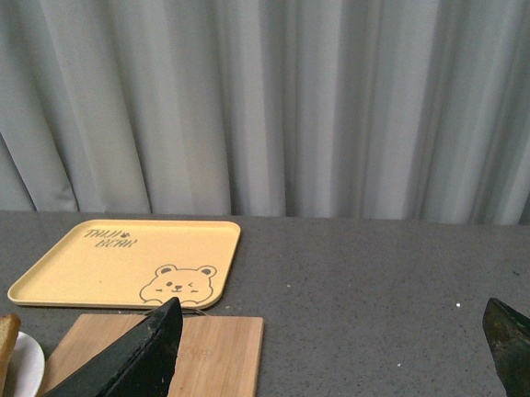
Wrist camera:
Operator: How far is the round white plate @ (28,360) beyond where the jaws currently end, along the gripper axis?
Robot: About 19.4 cm
Operator: Am I to the right of the round white plate @ (28,360), meaning I should slide left?
Robot: Yes
